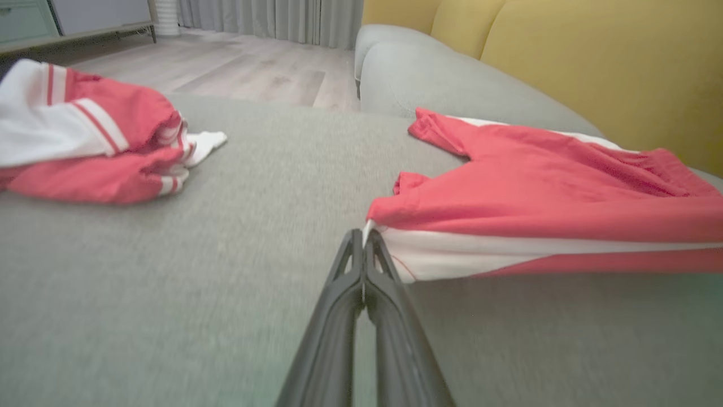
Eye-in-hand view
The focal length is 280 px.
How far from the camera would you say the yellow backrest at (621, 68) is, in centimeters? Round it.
68 centimeters
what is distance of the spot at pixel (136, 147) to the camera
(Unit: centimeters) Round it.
21 centimeters
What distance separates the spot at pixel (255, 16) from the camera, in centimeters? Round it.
301 centimeters
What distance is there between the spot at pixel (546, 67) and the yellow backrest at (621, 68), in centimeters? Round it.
31 centimeters
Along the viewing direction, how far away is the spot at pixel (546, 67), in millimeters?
961 millimeters
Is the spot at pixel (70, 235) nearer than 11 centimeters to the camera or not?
nope
